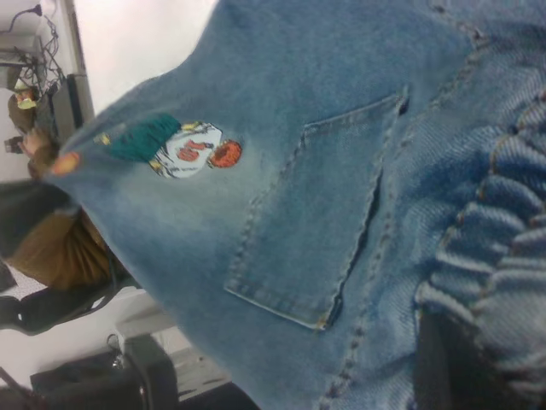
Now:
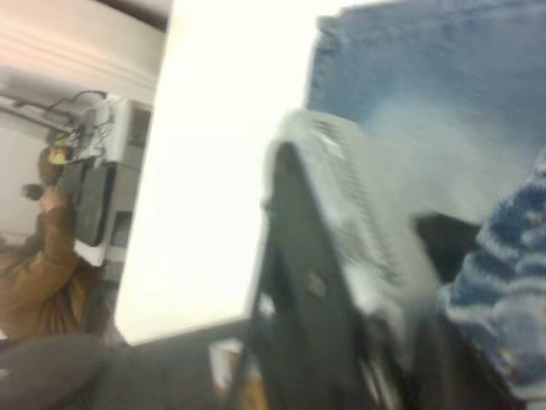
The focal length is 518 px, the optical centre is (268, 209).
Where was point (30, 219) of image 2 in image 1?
[24, 172]
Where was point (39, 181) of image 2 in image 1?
[18, 132]
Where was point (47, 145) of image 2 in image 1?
[11, 92]
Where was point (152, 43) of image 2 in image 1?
out of view
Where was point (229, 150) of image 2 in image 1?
out of view
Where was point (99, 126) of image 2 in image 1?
[46, 47]
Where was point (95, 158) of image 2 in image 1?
[55, 83]
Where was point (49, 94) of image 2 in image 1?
out of view
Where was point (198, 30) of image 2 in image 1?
out of view
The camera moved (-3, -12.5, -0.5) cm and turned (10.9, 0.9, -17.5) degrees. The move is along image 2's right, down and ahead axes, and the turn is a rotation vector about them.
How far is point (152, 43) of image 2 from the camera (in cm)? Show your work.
Match in image 1: out of view, so can't triangulate
Depth by eye: about 107.0 cm
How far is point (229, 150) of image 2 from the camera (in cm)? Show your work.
Match in image 1: out of view, so can't triangulate
Depth by eye: about 60.5 cm
